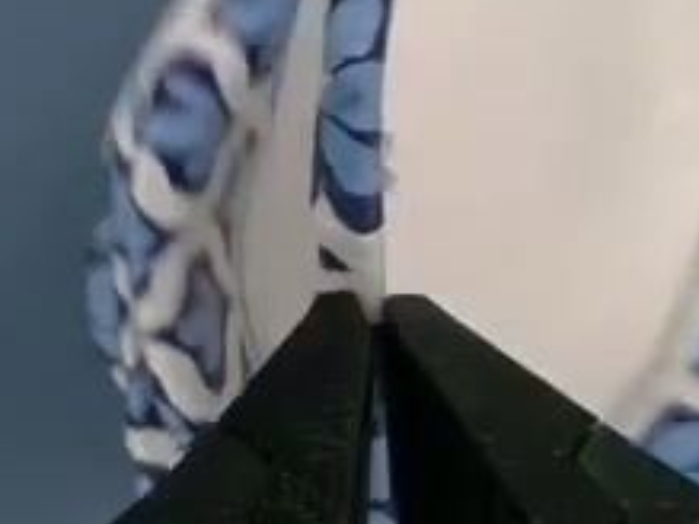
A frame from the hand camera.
The distance from the camera to the point at column 14, row 78 is 0.25 metres.
Seen from the camera, the point at column 30, row 432 lies at a depth of 0.27 metres.
Between the point at column 46, row 413 and the point at column 566, row 509, the one that comes first in depth is the point at column 566, row 509.
Of the point at column 330, row 285 and the point at column 215, row 519, the one with the larger depth is the point at column 330, row 285.
Along the camera's viewing axis, the point at column 84, row 84 is 0.26 metres out.
